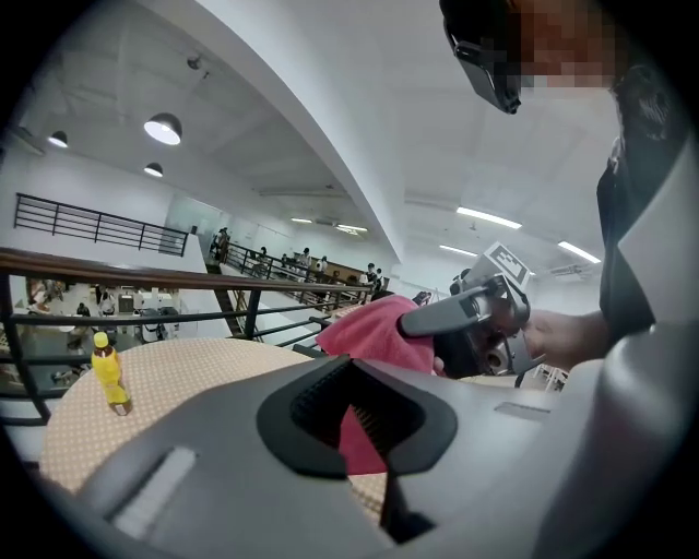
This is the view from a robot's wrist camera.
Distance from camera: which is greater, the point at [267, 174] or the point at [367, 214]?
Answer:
the point at [267, 174]
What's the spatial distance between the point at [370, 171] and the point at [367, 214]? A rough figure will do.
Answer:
0.8 m
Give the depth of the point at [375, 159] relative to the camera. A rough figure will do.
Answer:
2.2 m
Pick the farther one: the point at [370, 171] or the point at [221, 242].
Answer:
the point at [221, 242]
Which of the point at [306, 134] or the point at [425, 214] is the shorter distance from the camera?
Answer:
the point at [306, 134]
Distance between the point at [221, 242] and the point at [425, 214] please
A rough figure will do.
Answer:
8.4 m
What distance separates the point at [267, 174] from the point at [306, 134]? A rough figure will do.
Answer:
5.1 m
